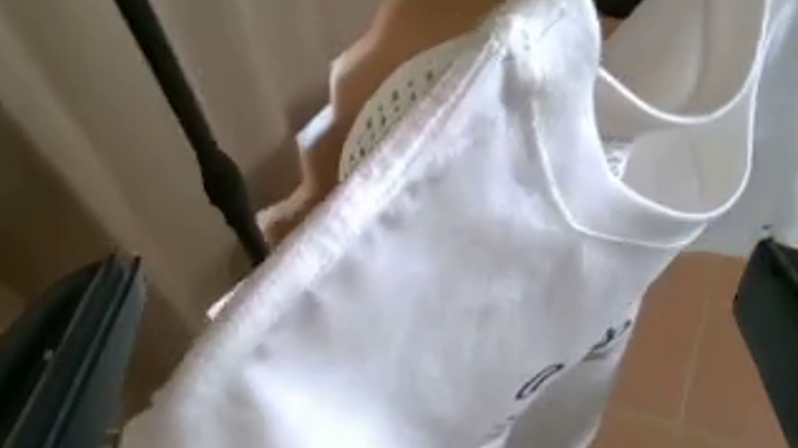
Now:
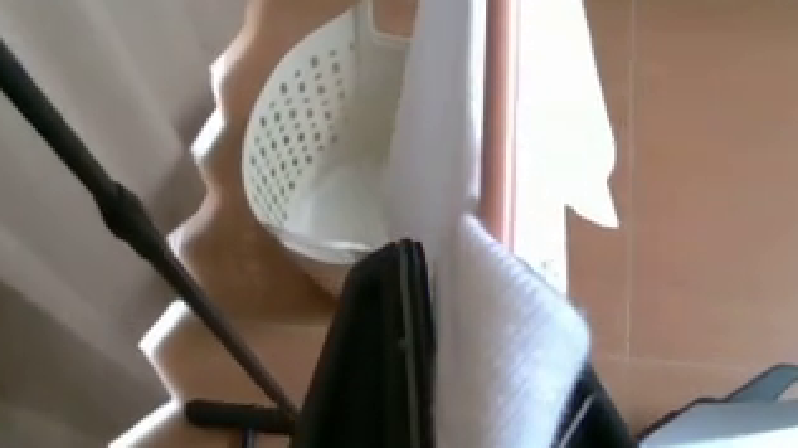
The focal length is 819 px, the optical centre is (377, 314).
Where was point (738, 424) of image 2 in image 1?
out of view
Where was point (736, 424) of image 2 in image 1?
out of view
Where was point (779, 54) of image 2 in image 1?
out of view
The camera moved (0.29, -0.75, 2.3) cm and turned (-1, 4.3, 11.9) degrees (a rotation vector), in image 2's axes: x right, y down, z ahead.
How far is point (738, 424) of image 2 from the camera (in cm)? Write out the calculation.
Same point in image 1: out of view, so can't triangulate
Depth by eye: about 105.3 cm
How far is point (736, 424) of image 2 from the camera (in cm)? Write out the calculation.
Same point in image 1: out of view, so can't triangulate
Depth by eye: about 105.4 cm
